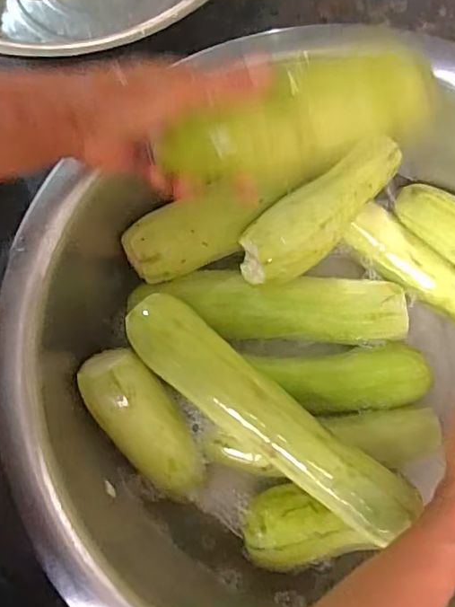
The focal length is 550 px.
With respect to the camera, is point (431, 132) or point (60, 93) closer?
point (60, 93)

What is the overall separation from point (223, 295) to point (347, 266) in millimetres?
154

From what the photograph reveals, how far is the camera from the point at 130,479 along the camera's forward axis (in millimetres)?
492

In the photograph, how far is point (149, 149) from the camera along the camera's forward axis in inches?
13.08

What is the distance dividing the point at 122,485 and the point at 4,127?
12.22 inches

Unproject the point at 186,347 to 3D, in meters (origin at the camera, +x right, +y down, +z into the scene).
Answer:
(-0.034, 0.036, 0.448)

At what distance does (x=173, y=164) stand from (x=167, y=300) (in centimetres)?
15.8

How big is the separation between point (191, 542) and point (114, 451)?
10.8 centimetres

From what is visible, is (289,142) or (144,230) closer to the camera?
(289,142)

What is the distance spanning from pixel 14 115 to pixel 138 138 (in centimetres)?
7.0

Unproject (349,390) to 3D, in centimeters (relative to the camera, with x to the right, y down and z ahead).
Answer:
(11.2, 7.9, 50.0)

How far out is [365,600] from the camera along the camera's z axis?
1.063 feet

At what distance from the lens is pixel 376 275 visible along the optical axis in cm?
53.3

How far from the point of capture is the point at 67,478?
1.432 feet

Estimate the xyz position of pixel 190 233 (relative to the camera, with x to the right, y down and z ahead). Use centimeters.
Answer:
(-3.3, -6.3, 49.0)

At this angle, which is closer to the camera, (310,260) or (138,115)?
(138,115)

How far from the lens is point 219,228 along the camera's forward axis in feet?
1.627

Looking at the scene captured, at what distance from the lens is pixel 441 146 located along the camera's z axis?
1.651 ft

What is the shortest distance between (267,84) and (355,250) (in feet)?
0.806

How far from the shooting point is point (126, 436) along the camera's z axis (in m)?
0.473

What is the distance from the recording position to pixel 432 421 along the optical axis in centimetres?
50.3
